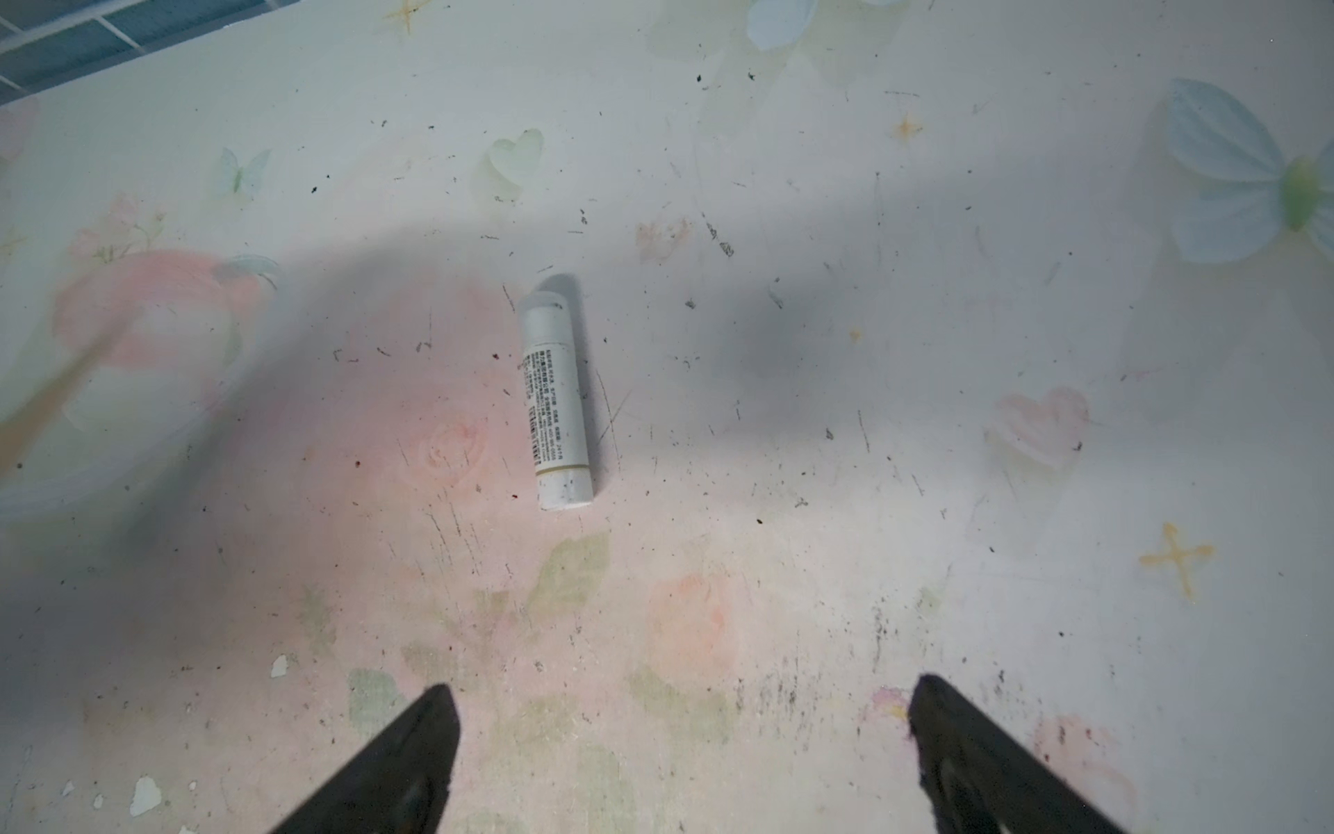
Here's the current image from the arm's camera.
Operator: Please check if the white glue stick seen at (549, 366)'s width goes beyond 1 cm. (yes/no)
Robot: Yes
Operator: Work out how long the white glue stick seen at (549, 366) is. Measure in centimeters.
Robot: Looks like 9.9 cm.
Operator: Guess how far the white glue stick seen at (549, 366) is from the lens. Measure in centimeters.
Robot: It's about 21.9 cm away.
